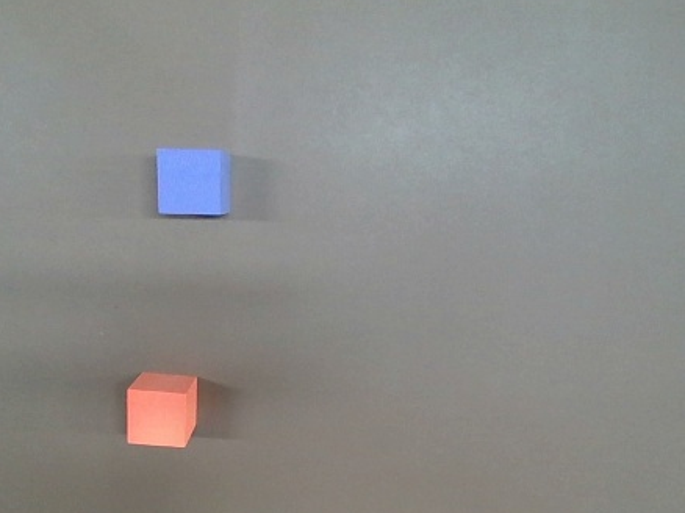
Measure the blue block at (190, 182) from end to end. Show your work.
Actual size ≈ 6.6 cm
Endpoints: (158, 182), (229, 182)
Size in pixels = 229 − 158 = 71 px
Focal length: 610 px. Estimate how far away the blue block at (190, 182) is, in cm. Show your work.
Distance = focal length × actual size ÷ size in pixels = 610 × 6.6 ÷ 71 = 56.7 cm
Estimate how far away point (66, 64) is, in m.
0.60
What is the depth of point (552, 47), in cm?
57.6
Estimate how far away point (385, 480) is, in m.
0.69
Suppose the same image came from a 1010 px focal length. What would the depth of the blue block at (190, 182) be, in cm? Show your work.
Distance = focal length × actual size ÷ size in pixels = 1010 × 6.6 ÷ 71 = 93.9 cm
